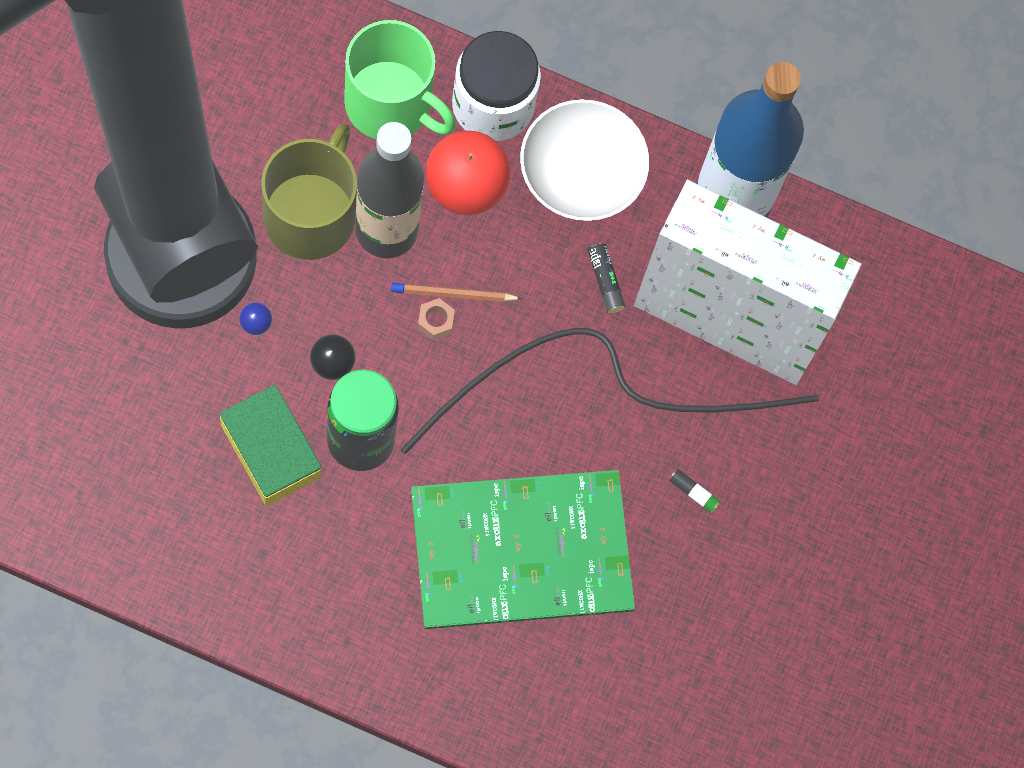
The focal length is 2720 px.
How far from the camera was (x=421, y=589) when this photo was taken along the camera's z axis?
8.151 ft

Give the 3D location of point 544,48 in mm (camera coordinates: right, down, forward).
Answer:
(43, -442, 3584)

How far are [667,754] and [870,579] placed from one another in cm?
25.4

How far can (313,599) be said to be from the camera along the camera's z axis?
2484mm

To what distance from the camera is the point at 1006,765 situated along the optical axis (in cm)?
248.6

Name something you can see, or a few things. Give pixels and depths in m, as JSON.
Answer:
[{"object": "mug", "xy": [310, 196], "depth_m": 2.593}, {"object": "ball", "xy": [255, 318], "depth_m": 2.526}]

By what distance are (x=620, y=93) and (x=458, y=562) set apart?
1224 mm

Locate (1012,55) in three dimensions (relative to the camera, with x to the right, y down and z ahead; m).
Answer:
(0.668, -0.438, 3.630)

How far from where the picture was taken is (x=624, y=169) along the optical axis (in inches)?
103.10

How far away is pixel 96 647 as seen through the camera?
331.3 cm

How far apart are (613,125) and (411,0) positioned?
103.0 centimetres

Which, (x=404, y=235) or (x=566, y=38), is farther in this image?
(x=566, y=38)

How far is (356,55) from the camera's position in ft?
8.477

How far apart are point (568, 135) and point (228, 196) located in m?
0.366

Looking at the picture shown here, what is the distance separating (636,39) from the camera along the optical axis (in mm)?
3597

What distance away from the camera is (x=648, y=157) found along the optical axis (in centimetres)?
259.8

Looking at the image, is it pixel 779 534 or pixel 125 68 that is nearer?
pixel 125 68

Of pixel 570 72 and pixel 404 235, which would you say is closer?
pixel 404 235
